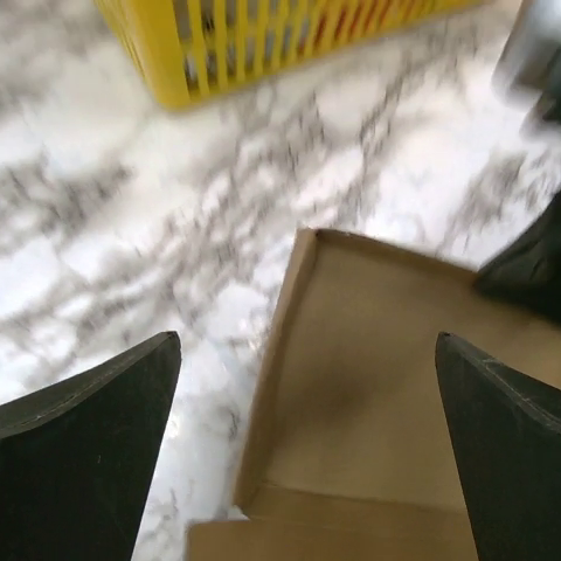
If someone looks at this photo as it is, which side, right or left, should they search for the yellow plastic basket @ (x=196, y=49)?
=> left
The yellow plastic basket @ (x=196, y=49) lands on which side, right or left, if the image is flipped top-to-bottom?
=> left
